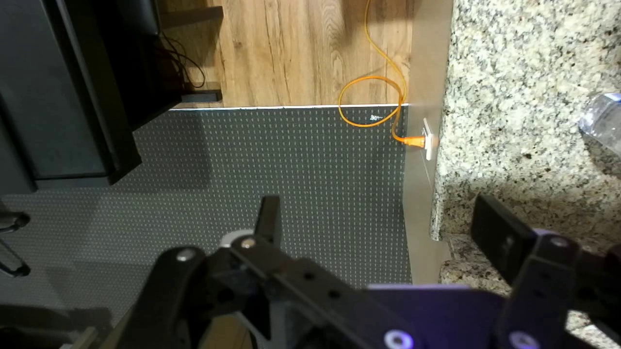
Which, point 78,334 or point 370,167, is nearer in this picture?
point 370,167

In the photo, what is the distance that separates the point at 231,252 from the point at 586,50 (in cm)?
57.7

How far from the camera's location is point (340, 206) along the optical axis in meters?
1.689

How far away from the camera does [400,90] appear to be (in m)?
1.383

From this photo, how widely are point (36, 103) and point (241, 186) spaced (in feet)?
3.224

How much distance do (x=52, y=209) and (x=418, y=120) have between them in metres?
2.041

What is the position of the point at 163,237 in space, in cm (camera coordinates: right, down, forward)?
(-81.8, 34.3, 194.8)

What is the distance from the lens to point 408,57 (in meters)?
1.327

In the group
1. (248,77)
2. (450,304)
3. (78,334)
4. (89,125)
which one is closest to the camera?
(450,304)

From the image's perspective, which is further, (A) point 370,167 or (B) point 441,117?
(A) point 370,167

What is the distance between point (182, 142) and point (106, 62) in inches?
32.07

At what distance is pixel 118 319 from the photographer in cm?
234.5

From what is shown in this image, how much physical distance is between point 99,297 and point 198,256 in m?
2.645

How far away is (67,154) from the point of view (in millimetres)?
855

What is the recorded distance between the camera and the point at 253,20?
4.420 ft

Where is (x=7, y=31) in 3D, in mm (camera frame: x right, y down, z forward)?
(-626, -295, 730)

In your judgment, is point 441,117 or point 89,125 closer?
point 441,117

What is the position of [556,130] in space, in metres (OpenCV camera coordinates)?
(0.368, -0.068, 0.539)

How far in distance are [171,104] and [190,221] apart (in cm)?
68.3

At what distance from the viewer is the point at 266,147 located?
5.244 ft

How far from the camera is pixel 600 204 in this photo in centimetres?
58.5

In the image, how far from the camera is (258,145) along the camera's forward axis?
1599mm

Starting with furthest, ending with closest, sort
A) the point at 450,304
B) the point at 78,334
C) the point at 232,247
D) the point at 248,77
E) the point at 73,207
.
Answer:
the point at 78,334 > the point at 73,207 > the point at 248,77 > the point at 232,247 > the point at 450,304
